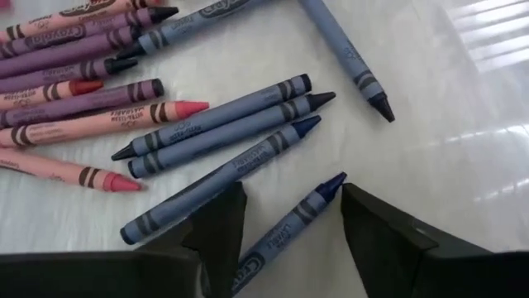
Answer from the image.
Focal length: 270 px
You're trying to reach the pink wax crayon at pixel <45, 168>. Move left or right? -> Left.
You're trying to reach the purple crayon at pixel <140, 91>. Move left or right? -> Left.
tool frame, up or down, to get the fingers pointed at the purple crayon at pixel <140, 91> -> Up.
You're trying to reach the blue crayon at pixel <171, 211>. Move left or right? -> Left.
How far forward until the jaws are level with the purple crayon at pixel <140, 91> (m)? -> 0.013 m.
